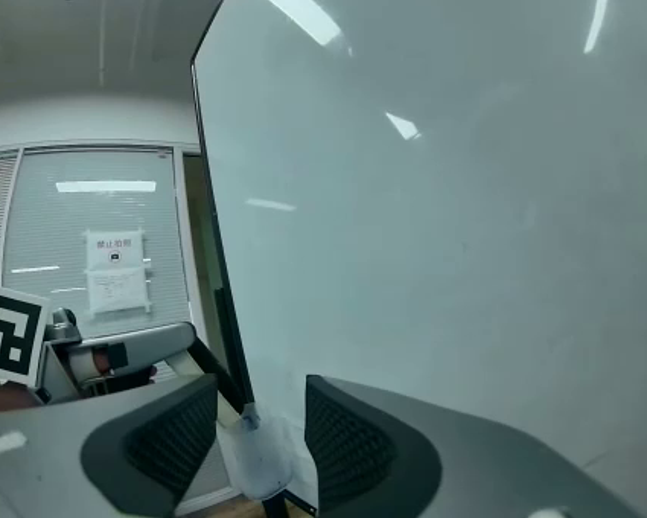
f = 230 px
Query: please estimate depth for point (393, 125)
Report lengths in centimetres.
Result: Looks like 14.6 cm.
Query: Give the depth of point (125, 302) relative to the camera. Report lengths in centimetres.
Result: That's 87.6 cm.
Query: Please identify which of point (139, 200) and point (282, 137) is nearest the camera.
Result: I'd say point (282, 137).
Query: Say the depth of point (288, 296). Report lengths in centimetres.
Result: Approximately 22.4 cm.
